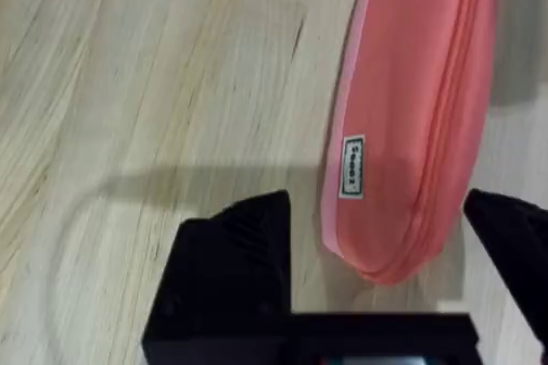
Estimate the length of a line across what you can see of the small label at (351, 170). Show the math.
Actual size ≈ 3.8 cm
Endpoints: (351, 198), (352, 136)
Apparent size = √((352 - 351)² + (198 - 136)²) = 62 px
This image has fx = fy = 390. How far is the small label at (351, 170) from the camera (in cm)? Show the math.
Distance from the camera = focal length × actual size / apparent size = 390 × 3.8 / 62 = 23.9 cm
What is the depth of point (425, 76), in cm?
19.6
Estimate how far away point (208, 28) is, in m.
0.28
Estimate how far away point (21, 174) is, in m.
0.26
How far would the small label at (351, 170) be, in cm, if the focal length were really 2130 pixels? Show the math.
Distance from the camera = focal length × actual size / apparent size = 2130 × 3.8 / 62 = 130.5 cm
